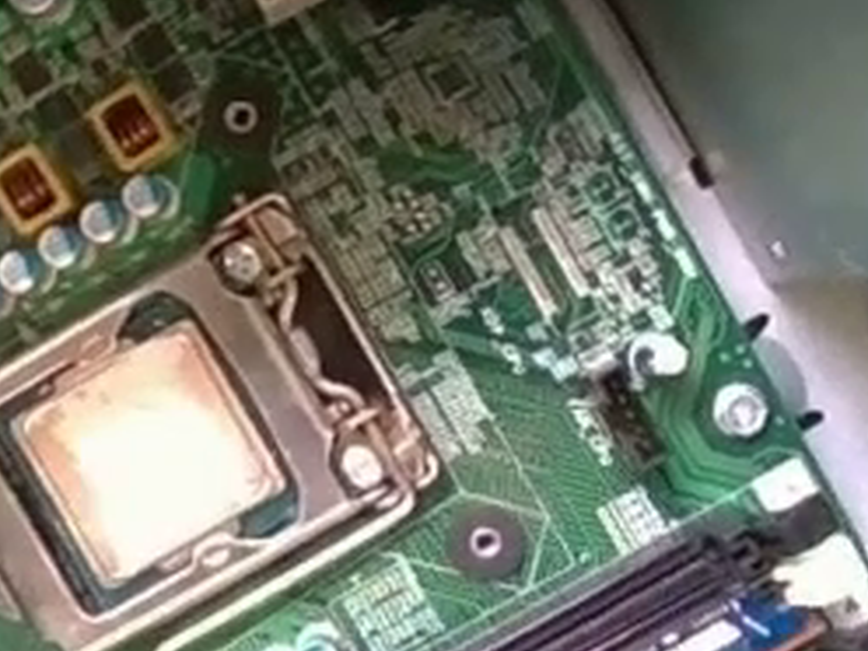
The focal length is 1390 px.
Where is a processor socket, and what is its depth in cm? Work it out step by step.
Pixel: (145, 477)
Edge pixels: (77, 323), (256, 599)
Span in pixels = sqrt((256 - 77)^2 + (599 - 323)^2) = 329 px
Physical span: about 5.0 cm
Distance = focal length * physical span / span in pixels = 1390 * 5.0 / 329 = 21.1 cm
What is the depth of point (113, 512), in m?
0.210
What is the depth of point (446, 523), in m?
0.214
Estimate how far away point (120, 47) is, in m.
0.211
